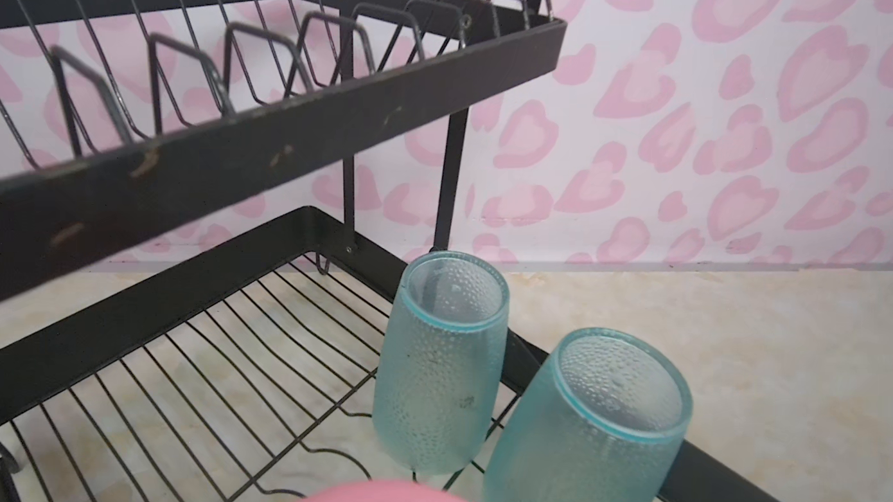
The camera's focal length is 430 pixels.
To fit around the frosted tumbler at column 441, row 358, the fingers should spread 6.7 cm.
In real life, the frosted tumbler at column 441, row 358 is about 13.1 cm long.
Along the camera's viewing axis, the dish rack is 32.6 cm out.
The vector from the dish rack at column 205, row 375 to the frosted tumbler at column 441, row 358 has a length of 19.9 cm.
